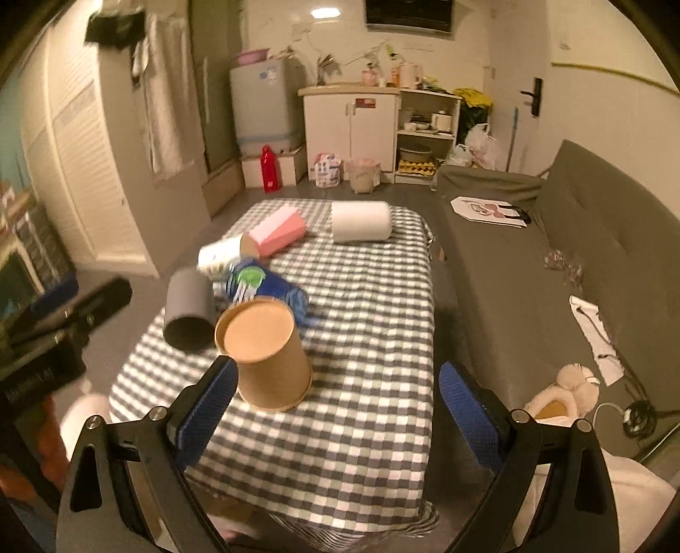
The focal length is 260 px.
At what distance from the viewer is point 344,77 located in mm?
1749

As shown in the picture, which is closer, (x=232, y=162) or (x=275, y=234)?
(x=275, y=234)

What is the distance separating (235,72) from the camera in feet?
4.50

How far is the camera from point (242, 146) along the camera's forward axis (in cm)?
181.6

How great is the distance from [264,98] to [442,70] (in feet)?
4.91

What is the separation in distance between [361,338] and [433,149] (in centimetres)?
214.4

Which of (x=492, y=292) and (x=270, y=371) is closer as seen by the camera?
(x=270, y=371)

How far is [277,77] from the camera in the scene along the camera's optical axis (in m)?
1.41

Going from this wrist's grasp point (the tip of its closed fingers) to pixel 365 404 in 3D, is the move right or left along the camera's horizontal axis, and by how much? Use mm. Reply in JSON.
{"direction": "right", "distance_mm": 25}

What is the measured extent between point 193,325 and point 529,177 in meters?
1.42

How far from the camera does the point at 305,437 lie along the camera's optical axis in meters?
0.22

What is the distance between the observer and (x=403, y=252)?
0.44m

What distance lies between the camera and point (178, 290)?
28.5cm

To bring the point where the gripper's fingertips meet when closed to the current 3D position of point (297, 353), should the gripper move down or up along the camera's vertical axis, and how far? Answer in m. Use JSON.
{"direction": "down", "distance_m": 0.025}

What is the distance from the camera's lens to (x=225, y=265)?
1.170 feet

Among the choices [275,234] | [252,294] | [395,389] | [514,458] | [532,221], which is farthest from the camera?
[532,221]

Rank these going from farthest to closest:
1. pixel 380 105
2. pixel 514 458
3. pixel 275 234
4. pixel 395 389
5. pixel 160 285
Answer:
pixel 380 105
pixel 160 285
pixel 275 234
pixel 395 389
pixel 514 458

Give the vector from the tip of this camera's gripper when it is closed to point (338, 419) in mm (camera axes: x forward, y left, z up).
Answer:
(106, 2, -95)

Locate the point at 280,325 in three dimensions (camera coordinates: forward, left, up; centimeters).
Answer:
(22.6, 5.3, -3.5)

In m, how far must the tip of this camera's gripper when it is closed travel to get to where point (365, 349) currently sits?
0.17

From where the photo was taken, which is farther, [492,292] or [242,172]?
[242,172]

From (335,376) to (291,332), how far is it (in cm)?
8.9

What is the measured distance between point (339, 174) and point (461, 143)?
1045 millimetres

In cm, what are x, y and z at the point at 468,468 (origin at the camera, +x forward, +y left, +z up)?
(53.3, -35.7, -50.7)

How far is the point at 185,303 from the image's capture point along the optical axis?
0.27m

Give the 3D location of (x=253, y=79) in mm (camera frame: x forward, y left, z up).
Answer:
(1415, 643, 1519)

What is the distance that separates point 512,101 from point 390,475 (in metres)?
2.09
